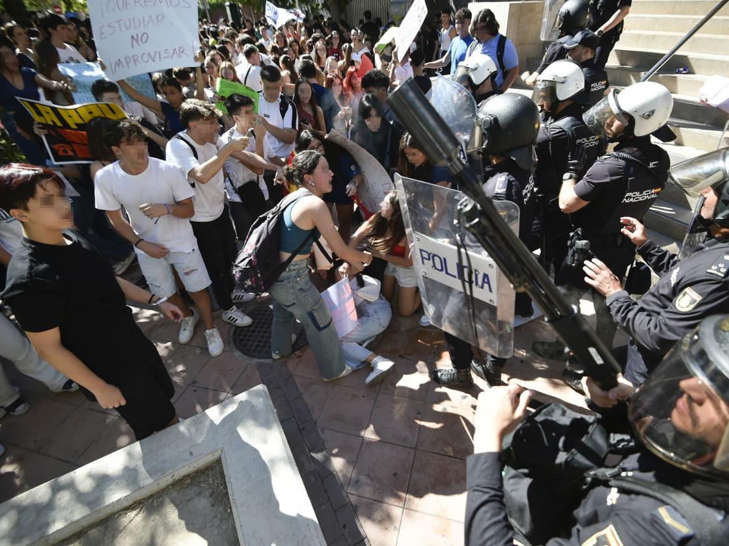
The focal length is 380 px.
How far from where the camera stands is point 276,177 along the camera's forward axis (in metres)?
4.37

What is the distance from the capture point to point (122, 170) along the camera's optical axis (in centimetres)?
305

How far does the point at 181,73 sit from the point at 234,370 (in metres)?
4.59

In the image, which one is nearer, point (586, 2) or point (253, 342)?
point (253, 342)

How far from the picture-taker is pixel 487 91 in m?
5.24

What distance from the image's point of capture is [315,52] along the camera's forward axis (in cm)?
881

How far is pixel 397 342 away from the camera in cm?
379

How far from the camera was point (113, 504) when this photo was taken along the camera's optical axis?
212 centimetres

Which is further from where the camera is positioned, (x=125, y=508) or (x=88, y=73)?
(x=88, y=73)

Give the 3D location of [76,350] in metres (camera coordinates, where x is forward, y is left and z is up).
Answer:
(2.07, 1.52, -0.41)

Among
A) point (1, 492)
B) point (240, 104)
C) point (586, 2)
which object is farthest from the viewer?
point (586, 2)

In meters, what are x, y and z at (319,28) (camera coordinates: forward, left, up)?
(13.61, 1.57, 8.64)

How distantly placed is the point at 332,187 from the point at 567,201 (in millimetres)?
2399

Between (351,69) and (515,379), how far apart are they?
5.73m

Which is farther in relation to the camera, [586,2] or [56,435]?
[586,2]

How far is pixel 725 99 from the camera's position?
164 inches

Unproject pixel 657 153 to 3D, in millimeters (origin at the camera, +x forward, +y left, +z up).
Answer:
(2557, -1993, 817)

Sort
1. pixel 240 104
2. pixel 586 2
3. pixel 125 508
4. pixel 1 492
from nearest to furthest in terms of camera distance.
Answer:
pixel 125 508
pixel 1 492
pixel 240 104
pixel 586 2

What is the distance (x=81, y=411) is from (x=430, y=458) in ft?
9.81

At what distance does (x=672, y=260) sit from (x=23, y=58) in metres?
7.51

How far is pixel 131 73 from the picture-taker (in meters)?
4.02

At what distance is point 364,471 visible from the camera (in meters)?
2.68

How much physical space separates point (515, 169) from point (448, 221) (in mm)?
962
